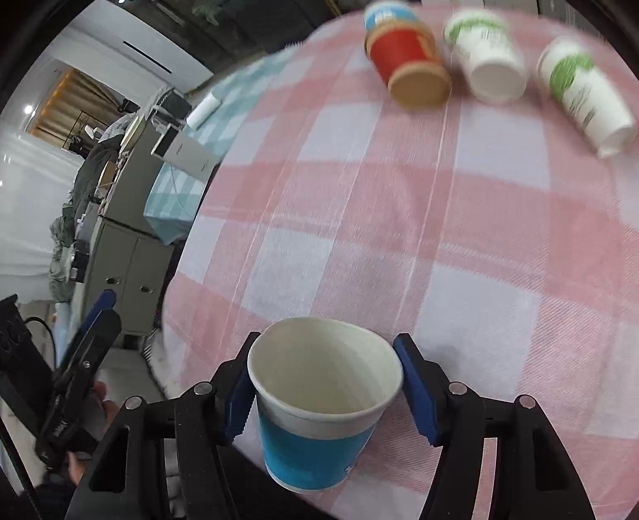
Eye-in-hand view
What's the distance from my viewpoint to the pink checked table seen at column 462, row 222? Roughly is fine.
0.14 m
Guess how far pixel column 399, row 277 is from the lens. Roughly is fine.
0.15 m
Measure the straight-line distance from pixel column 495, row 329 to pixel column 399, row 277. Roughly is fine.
0.07 m
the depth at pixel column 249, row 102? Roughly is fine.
0.55 m
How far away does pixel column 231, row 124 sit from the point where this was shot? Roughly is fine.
0.55 m
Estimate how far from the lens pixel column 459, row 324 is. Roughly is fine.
0.13 m
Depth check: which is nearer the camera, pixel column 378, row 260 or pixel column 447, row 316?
Pixel column 447, row 316
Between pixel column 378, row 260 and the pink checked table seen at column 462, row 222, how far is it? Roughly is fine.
0.06 m
